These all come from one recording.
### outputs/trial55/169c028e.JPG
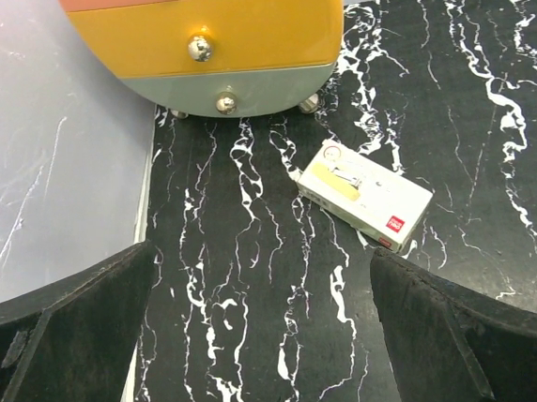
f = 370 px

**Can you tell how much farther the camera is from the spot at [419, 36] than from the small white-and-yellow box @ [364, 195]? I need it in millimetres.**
around 93 millimeters

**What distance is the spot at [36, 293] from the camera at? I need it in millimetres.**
around 92 millimeters

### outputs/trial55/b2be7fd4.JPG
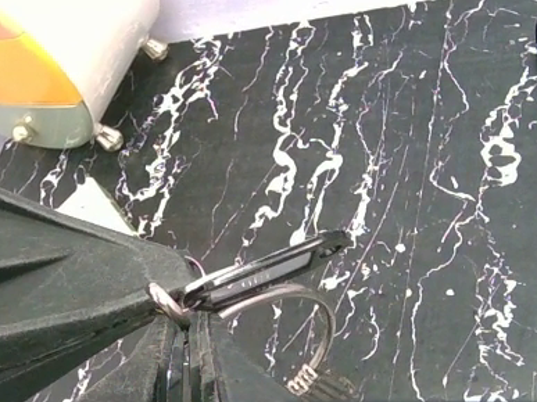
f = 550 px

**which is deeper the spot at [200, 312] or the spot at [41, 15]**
the spot at [41, 15]

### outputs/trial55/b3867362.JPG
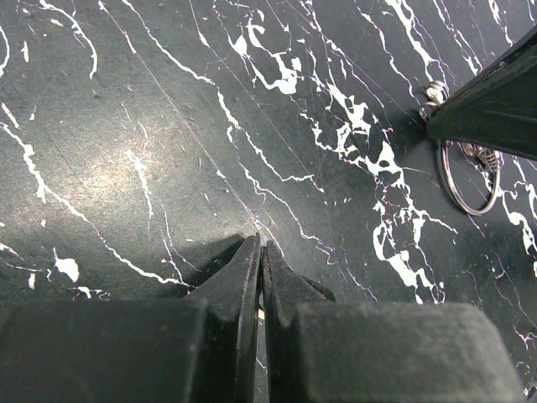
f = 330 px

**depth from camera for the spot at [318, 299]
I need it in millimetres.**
around 79 millimeters

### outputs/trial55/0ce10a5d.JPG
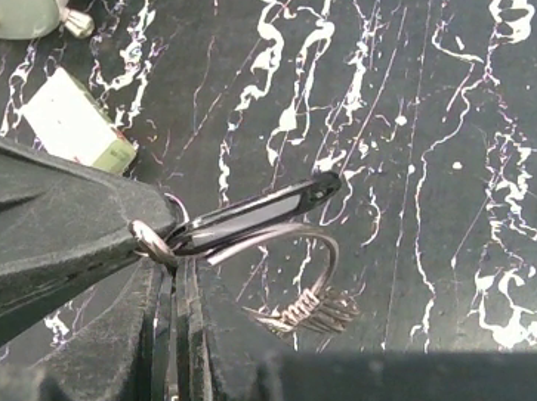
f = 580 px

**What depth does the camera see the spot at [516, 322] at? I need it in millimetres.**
around 330 millimeters

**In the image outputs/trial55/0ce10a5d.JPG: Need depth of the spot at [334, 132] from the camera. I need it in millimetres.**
around 414 millimeters

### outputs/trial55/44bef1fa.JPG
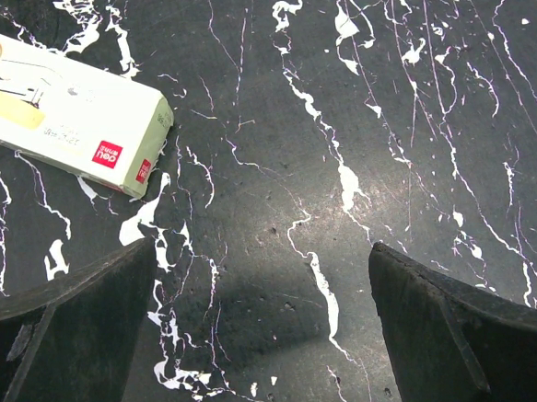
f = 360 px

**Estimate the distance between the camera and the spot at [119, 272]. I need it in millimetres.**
around 114 millimeters

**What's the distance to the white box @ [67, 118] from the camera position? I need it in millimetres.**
around 186 millimeters

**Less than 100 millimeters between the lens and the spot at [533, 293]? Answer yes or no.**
no

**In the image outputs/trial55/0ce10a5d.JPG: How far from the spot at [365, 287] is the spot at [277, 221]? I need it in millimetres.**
around 221 millimeters

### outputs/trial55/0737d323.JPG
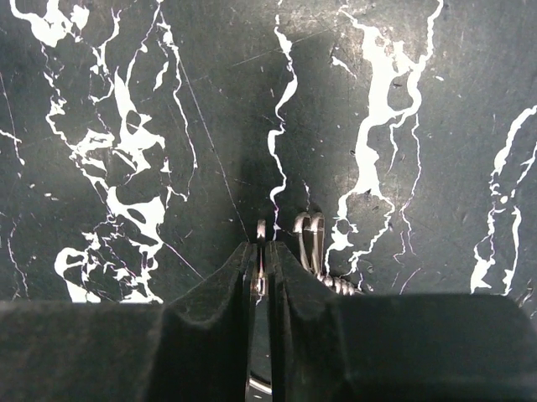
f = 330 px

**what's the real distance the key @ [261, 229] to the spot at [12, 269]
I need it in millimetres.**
around 135 millimeters

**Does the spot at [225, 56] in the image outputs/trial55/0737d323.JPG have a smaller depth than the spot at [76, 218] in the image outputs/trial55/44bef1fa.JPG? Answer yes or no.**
yes

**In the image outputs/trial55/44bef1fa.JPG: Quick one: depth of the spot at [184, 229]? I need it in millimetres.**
around 212 millimeters

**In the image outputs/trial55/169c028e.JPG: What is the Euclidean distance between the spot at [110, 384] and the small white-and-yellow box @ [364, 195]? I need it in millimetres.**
around 274 millimeters

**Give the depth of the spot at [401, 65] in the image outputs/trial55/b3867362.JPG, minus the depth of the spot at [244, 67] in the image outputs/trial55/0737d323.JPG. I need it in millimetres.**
104 millimeters

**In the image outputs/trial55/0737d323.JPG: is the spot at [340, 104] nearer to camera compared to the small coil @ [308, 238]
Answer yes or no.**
yes

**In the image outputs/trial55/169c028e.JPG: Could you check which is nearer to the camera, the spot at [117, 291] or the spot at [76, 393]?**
the spot at [76, 393]

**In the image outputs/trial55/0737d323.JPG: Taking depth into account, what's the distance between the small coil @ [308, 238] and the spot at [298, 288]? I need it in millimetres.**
around 59 millimeters

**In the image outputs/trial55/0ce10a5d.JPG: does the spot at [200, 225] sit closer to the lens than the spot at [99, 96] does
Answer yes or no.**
yes

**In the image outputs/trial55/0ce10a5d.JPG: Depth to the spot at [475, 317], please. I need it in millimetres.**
around 338 millimeters

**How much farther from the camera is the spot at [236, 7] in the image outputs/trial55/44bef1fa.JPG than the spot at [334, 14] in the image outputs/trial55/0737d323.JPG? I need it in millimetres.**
126 millimeters

